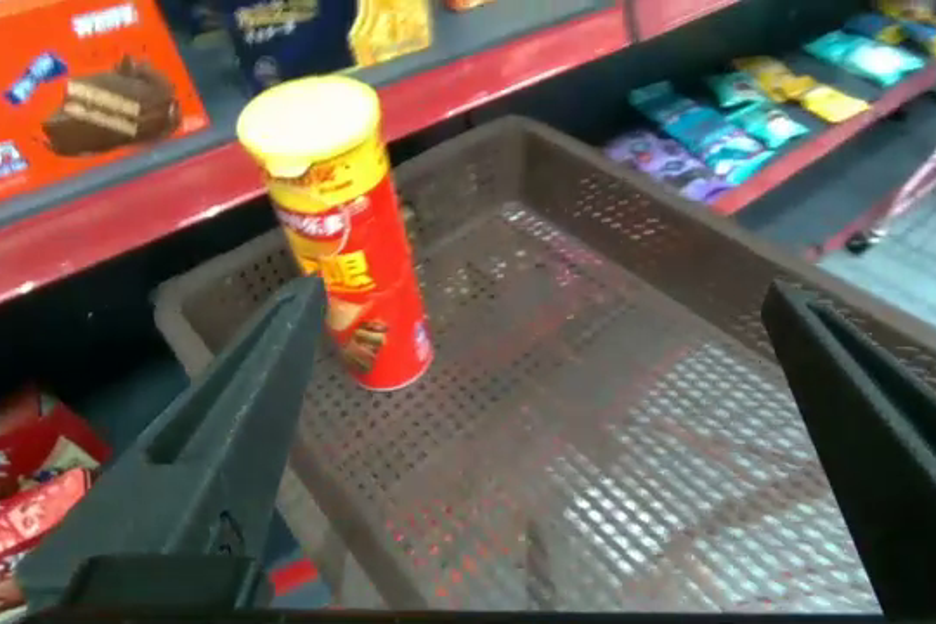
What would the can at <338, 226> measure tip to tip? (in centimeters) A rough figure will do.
close to 22 centimeters
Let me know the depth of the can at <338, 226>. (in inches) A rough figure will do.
That's 13 inches.
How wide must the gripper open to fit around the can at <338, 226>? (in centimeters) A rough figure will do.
I'd estimate 7 centimeters.
